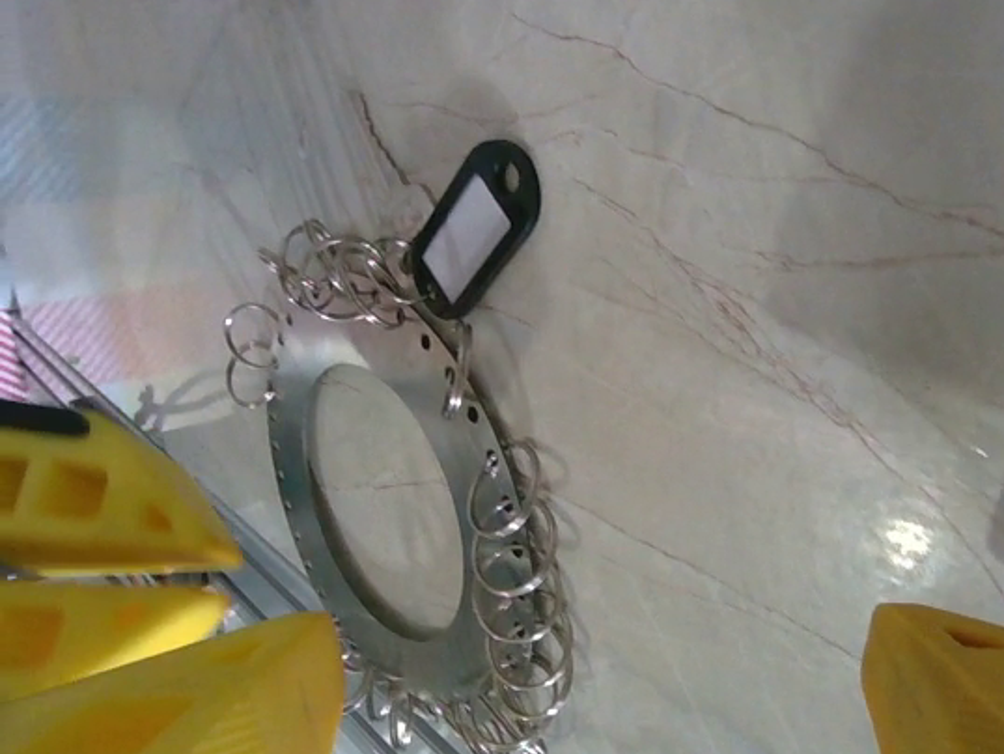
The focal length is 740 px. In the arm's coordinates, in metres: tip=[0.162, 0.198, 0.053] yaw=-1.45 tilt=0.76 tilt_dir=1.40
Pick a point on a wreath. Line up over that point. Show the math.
Wreath: pixel (299, 486)
Where the gripper would land: (779, 526)
Offset right in the picture ≈ -0.186 m
Offset up in the picture ≈ -0.045 m, after correcting for the viewing angle (in raw pixels, the point is above the landing spot)
Picture right, in the arm's axes = (cos(yaw), sin(yaw)) = (cos(-1.45), sin(-1.45)) = (0.121, -0.993)
Picture up, in the arm's axes = (-sin(yaw), cos(yaw)) = (0.993, 0.121)
Move = offset right × picture right + offset up × picture up = -0.186 × (0.121, -0.993) + (-0.045) × (0.993, 0.121) = (-0.067, 0.179) m
New position = tip + move = (0.162, 0.198) + (-0.067, 0.179) = (0.095, 0.377) m
Distance to move = √((-0.067)² + 0.179²) = 0.191 m
Lined up to begin with (within 0.02 m)? 0.191 ≥ 0.02, so no
